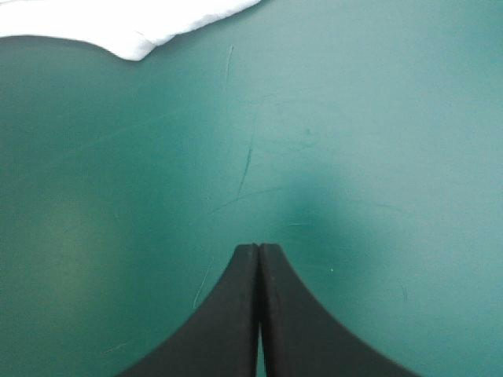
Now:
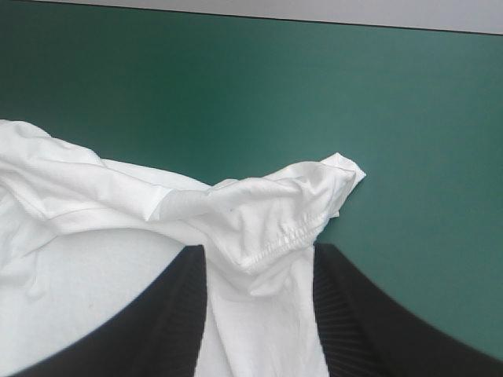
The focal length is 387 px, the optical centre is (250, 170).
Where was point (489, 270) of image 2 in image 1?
out of view
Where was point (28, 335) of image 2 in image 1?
out of view
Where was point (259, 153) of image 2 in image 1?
out of view
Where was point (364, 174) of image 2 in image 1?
out of view
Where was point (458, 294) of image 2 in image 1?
out of view
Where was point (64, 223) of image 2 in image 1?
out of view
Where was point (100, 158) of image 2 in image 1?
out of view
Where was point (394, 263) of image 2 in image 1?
out of view
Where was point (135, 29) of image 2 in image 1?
out of view
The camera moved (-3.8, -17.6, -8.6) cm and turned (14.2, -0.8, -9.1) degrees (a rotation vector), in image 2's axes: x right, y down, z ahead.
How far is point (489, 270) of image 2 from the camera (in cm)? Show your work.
Match in image 1: out of view, so can't triangulate
Depth by eye ≈ 33.2 cm
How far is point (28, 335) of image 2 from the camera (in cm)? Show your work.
Match in image 1: out of view, so can't triangulate
Depth by eye ≈ 36.1 cm
